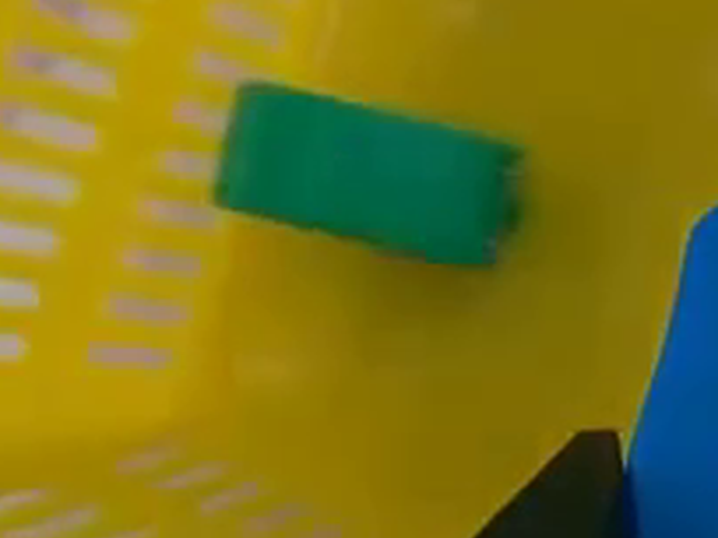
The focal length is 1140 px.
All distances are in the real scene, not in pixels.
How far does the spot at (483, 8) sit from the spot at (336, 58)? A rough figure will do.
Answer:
1 inch
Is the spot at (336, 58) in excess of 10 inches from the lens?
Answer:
no
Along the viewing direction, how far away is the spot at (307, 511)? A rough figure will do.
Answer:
6 inches
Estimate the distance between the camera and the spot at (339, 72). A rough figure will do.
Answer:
7 inches
